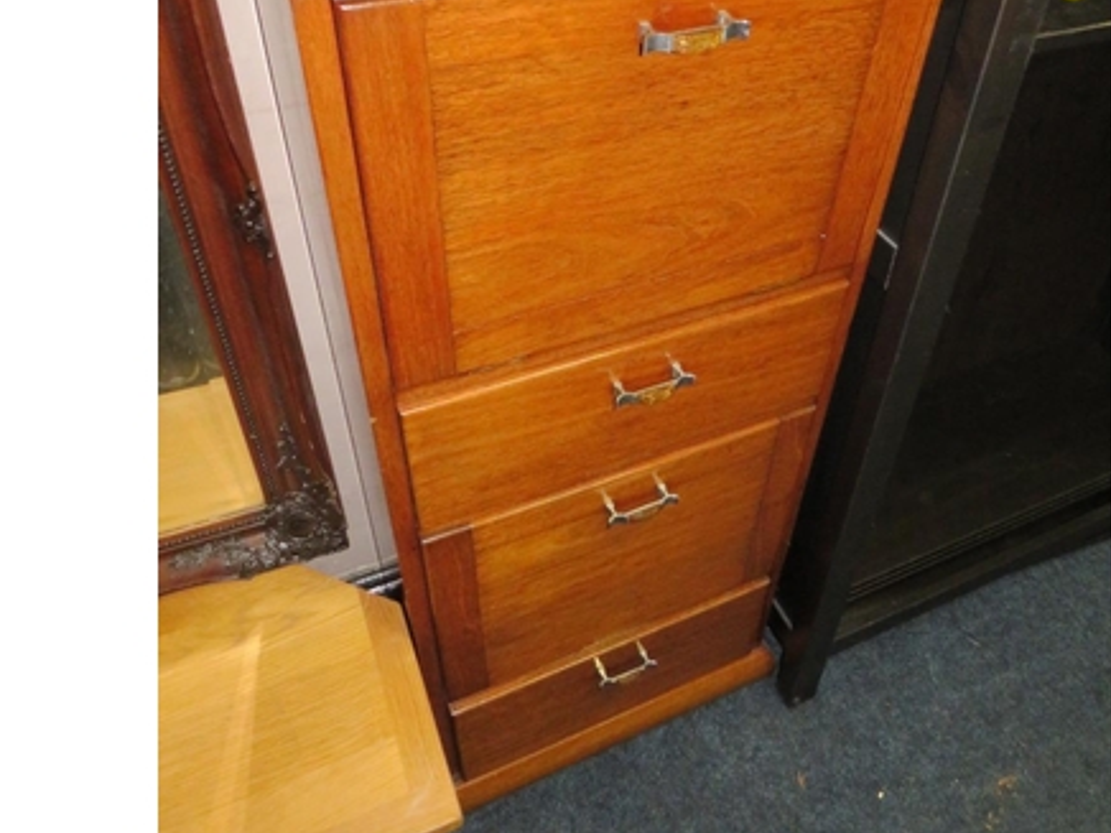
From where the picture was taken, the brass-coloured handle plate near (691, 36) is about 1.046 m away.
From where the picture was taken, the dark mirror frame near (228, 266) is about 1.337 m away.
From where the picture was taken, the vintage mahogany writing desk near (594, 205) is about 1.141 m away.
